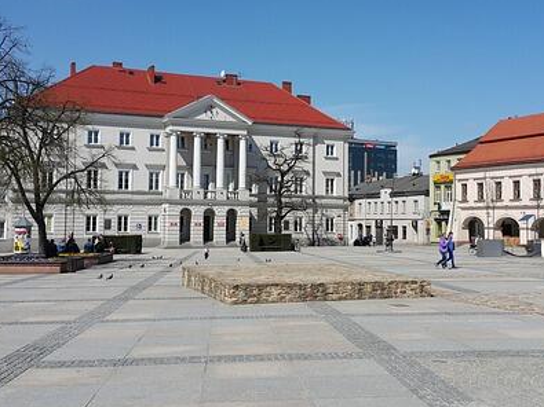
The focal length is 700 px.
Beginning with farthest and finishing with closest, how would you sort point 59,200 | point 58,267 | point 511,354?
point 59,200
point 58,267
point 511,354

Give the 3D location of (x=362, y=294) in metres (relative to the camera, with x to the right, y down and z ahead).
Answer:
(2.19, 2.21, 16.79)

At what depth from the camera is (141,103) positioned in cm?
7414

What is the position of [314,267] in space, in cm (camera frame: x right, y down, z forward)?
(138, 207, 2263)

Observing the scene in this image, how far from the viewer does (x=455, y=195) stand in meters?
75.7

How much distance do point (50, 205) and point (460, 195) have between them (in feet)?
138

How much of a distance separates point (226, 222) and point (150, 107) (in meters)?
14.3

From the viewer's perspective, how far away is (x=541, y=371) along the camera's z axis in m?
8.39

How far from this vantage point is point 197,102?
2821 inches

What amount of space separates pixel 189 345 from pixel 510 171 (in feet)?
207

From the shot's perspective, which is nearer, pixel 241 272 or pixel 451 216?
pixel 241 272

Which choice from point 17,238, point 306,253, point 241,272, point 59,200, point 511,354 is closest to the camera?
point 511,354

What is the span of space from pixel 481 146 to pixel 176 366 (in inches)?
2822

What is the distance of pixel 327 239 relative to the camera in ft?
253

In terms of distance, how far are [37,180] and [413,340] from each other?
2597 cm

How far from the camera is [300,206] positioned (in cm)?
7691

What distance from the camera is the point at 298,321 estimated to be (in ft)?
43.1

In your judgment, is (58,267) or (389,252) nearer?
(58,267)

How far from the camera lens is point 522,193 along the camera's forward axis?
66.6 meters

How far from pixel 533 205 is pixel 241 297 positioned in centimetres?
5552

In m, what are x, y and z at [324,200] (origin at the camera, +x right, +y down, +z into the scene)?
(5.91, -0.39, 78.78)

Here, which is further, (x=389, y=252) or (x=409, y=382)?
(x=389, y=252)

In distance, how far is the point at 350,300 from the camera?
1666 cm
